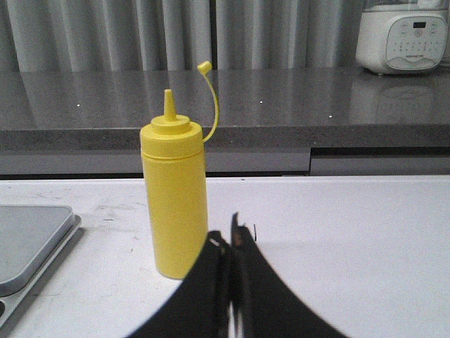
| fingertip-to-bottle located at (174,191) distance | 22.4 cm |
